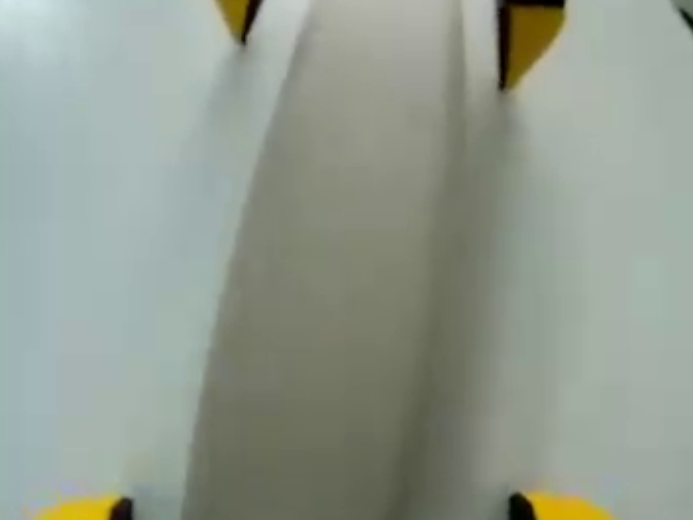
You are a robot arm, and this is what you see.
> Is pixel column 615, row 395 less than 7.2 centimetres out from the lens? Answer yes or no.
no
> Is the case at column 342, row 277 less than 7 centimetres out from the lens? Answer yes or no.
no
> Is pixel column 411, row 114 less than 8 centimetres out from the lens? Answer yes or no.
no
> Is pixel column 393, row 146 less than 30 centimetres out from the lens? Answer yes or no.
yes
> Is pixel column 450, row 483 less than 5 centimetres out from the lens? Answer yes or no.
no
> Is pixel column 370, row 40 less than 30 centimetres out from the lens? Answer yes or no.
yes
